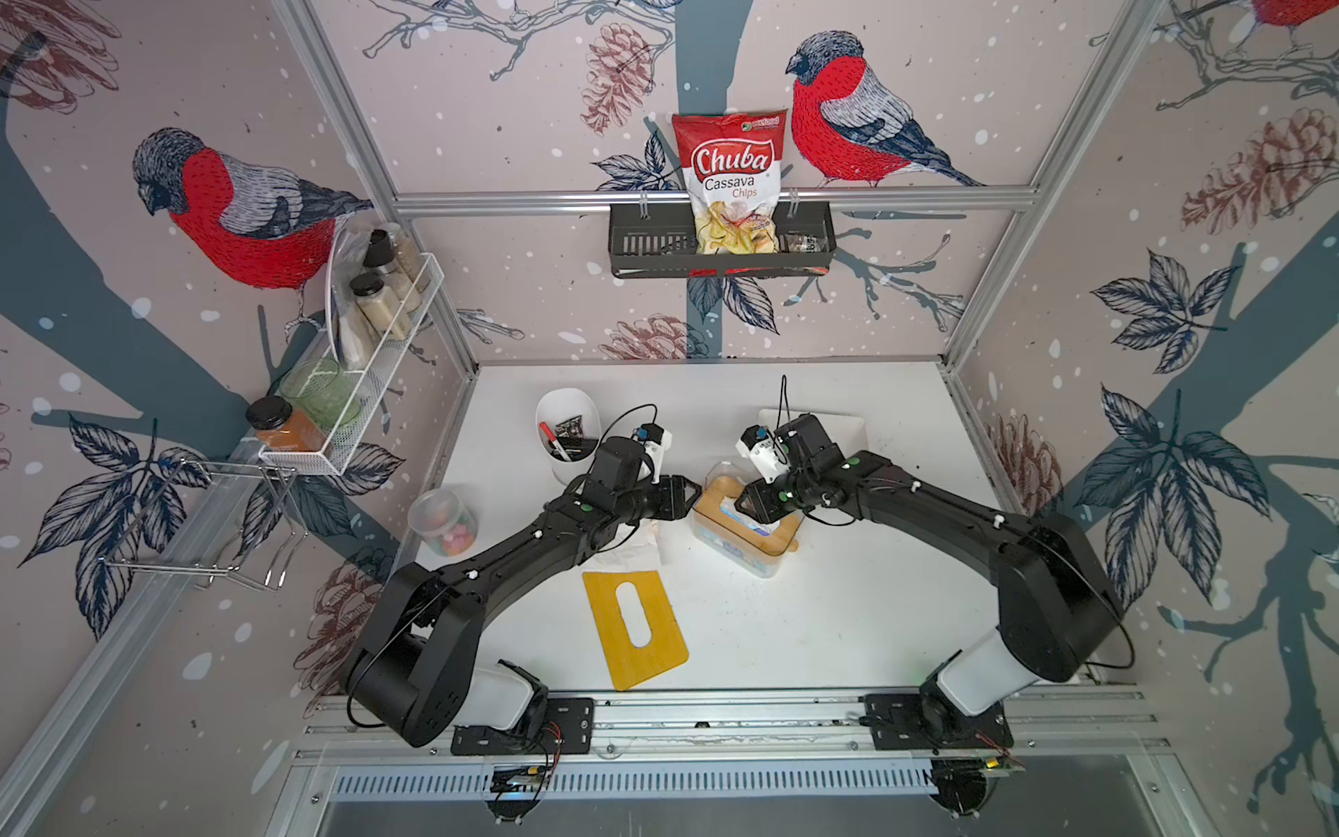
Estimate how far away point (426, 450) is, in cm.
113.4
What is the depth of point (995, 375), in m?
1.131
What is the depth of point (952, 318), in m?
1.216
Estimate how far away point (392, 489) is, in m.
0.971
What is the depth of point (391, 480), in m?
0.975
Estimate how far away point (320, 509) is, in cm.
79.5
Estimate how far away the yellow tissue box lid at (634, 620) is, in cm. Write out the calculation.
Edge pixels: (595, 634), (673, 607)
True size ≈ 13.3 cm
Size in the image = √((673 - 595)² + (634 - 607)²) = 83 px
Focal length ≈ 510 px
Distance from the camera = focal length · true size / size in the image = 510 · 13.3 / 83 = 81.7 cm
